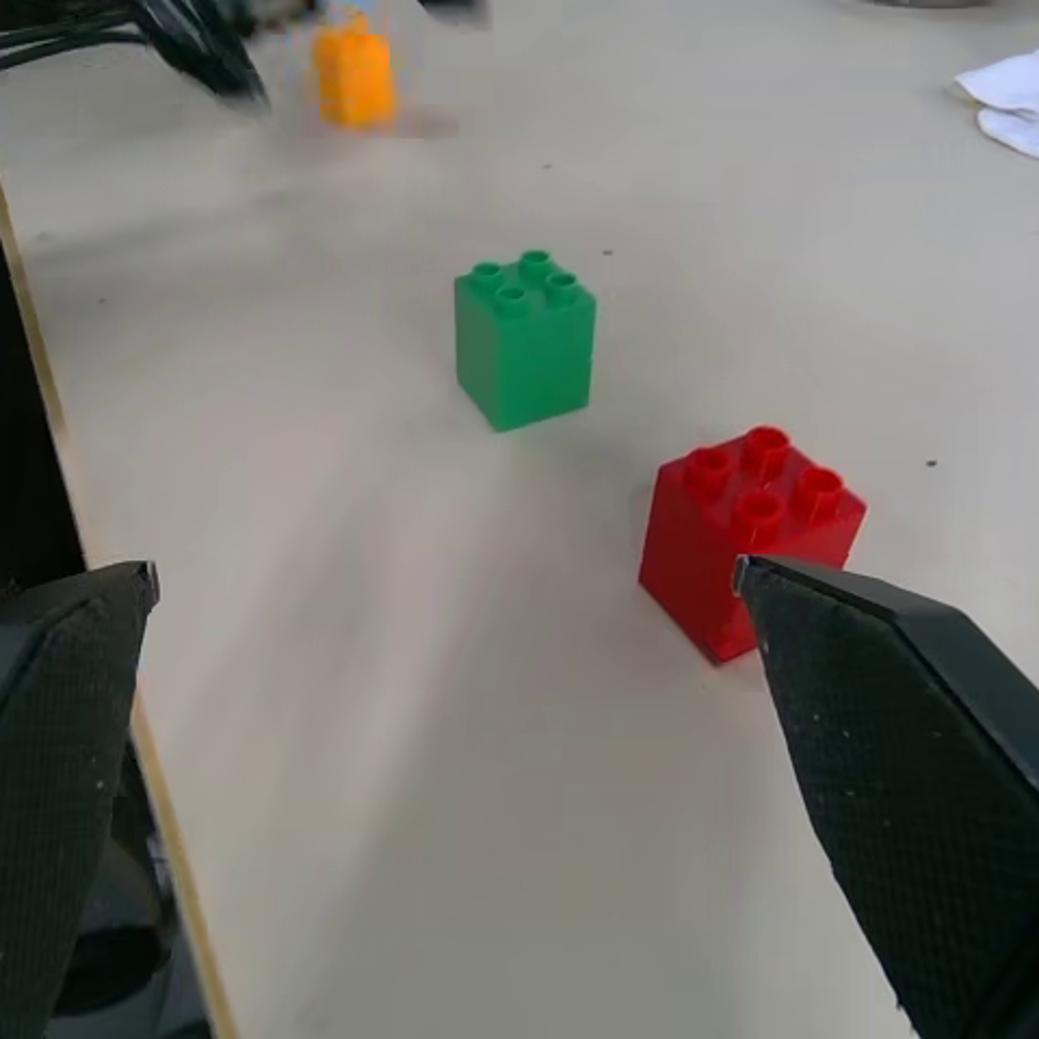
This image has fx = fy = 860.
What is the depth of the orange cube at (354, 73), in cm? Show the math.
Physical size ≈ 3.7 cm
Opposite edges: (320, 79), (390, 68)
Size in the image = sqrt((390 - 320)^2 + (79 - 68)^2) = 71 px
Distance from the camera = focal length * physical size / size in the image = 860 * 3.7 / 71 = 44.8 cm
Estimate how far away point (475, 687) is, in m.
0.193
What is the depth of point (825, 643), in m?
0.085
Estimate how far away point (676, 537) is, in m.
0.192
